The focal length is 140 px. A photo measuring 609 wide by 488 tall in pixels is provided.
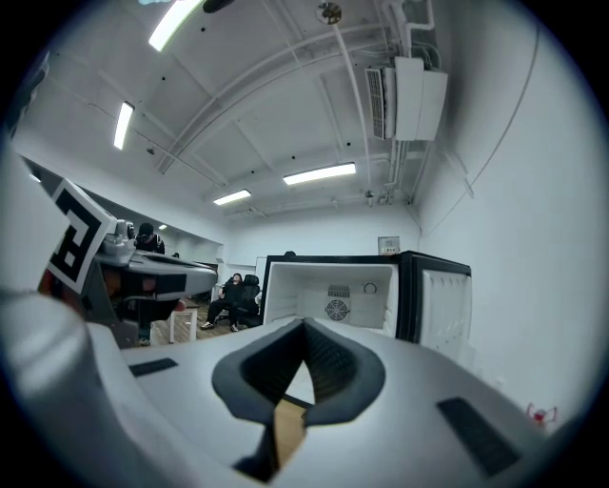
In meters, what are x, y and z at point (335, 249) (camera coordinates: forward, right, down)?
(3.218, 0.675, 0.079)

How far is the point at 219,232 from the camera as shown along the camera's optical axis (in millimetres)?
4313

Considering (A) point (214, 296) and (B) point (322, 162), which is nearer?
(B) point (322, 162)

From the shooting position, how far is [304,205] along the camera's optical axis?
11.674 ft

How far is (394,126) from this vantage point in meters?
1.225

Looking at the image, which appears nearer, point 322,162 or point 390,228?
point 322,162

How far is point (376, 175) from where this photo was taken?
2465 mm

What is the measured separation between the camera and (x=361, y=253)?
116.75 inches

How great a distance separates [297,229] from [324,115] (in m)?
2.567

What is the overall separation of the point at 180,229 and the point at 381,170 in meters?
5.024

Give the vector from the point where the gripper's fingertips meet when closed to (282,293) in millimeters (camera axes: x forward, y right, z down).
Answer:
(393, -78, 117)

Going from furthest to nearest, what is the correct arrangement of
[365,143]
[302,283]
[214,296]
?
[214,296], [365,143], [302,283]

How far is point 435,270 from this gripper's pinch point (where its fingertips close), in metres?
0.360

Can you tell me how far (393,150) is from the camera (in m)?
1.736

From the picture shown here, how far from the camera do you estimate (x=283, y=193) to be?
3420 mm

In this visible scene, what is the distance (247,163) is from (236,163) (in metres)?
0.270

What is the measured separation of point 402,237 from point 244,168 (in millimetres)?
3734

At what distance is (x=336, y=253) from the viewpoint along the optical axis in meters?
3.193

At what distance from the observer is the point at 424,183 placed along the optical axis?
6.653ft

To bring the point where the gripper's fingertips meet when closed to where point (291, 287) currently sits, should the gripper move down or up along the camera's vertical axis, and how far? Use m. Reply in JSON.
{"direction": "down", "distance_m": 0.111}

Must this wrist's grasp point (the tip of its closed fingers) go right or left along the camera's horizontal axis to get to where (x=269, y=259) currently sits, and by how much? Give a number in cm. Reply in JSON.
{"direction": "left", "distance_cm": 11.5}

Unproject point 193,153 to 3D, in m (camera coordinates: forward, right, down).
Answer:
(2.281, -2.378, -1.950)

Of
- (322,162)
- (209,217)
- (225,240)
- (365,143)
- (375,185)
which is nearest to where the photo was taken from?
(365,143)

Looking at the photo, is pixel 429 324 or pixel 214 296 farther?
pixel 214 296

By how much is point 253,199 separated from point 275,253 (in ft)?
5.218

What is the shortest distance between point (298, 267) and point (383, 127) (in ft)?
6.265

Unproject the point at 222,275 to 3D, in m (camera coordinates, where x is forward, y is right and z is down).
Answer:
(4.348, -2.782, 1.003)
